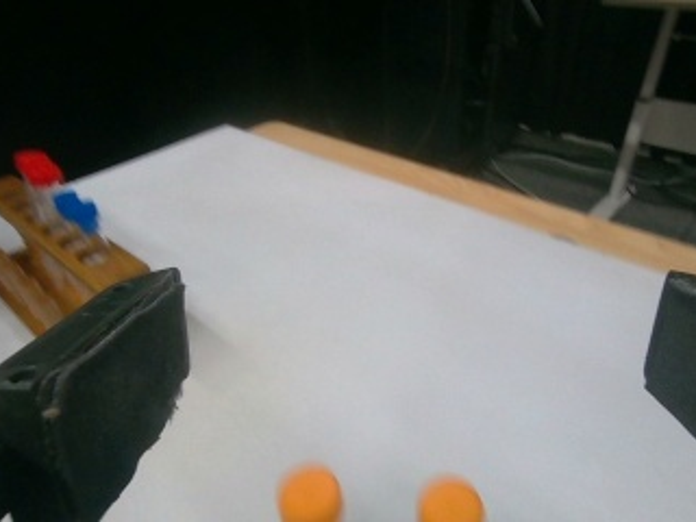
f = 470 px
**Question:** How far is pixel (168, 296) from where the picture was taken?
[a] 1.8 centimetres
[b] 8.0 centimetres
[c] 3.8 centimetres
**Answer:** [b] 8.0 centimetres

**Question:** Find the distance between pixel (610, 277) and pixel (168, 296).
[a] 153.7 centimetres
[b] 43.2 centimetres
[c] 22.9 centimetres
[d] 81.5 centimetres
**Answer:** [b] 43.2 centimetres

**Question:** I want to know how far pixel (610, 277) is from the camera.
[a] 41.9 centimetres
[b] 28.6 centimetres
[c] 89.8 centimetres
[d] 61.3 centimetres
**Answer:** [a] 41.9 centimetres

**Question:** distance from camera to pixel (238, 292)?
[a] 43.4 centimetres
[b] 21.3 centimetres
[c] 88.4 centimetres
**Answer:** [a] 43.4 centimetres

